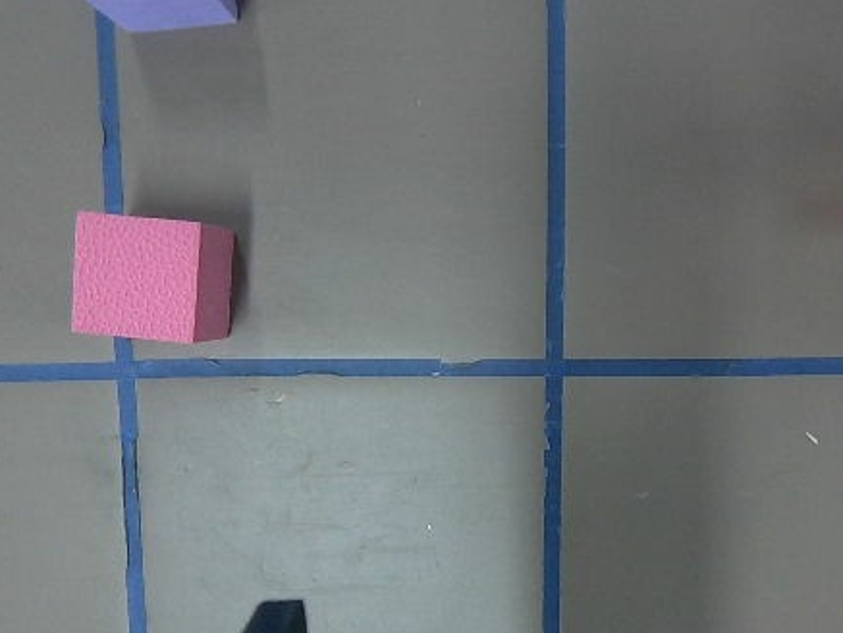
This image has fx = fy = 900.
Q: how wide is the pinkish-red block at (153, 278), more than 3 centimetres?
A: Yes
Q: what is distance of the pinkish-red block at (153, 278) to the camera
[centimeters] Tell me briefly.
A: In camera coordinates, the pinkish-red block at (153, 278) has a depth of 44.0 centimetres.
